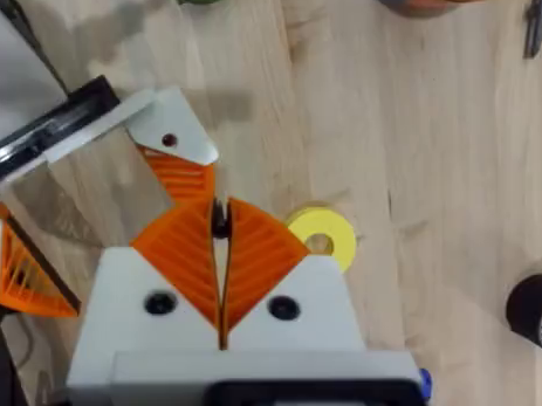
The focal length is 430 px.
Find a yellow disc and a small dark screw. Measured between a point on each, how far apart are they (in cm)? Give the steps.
Yellow disc: pixel (314, 220), depth ≈ 46.4 cm
Small dark screw: pixel (160, 302), depth ≈ 14.5 cm
Difference across the image ≈ 13.1 cm
Depth difference = 46.4 − 14.5 = 31.9 cm
Straight-line distance = √(difference across the image² + depth difference²) = √(13.1² + 31.9²) = 34.5 cm
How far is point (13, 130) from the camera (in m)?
0.220
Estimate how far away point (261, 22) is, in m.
0.426
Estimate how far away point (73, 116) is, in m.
0.230
